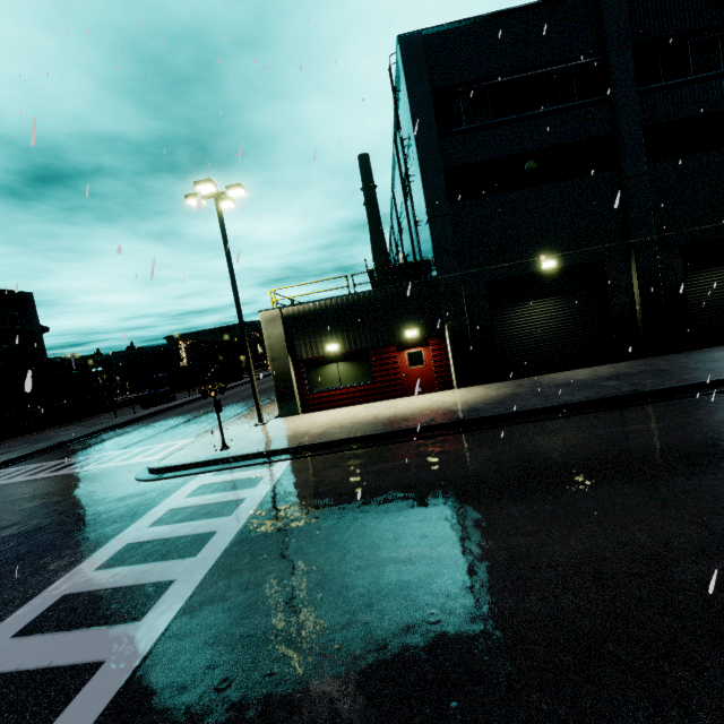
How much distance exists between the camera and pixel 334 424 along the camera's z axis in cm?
1314

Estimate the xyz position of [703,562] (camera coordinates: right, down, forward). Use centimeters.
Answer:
(381, 224, 404)

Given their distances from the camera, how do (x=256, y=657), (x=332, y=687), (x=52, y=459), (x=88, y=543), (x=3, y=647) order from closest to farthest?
(x=332, y=687) → (x=256, y=657) → (x=3, y=647) → (x=88, y=543) → (x=52, y=459)

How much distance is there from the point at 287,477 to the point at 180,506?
254 cm

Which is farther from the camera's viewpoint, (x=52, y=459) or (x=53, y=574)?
(x=52, y=459)

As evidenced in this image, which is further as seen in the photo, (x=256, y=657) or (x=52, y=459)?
(x=52, y=459)

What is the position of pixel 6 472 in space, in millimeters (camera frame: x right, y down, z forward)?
(-16416, 5089, 16703)

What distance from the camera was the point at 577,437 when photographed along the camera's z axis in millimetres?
8453

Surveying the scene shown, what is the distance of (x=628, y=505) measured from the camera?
5395 millimetres

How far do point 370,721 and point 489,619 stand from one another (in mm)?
1523

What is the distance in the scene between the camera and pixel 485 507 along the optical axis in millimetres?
6055

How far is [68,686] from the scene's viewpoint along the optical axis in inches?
154

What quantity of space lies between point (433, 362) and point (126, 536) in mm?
12303

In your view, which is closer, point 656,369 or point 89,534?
point 89,534

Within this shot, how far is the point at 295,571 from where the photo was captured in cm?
522

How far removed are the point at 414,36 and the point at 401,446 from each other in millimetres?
16521

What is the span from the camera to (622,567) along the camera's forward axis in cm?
419

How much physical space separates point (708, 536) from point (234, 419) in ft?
58.0

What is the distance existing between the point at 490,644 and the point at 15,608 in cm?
697

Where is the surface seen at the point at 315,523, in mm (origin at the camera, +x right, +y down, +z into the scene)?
(-852, 2924, 6566)

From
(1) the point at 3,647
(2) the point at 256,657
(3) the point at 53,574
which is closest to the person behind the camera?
(2) the point at 256,657

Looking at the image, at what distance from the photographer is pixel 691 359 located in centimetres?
1342

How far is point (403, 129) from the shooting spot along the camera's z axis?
19.5 meters
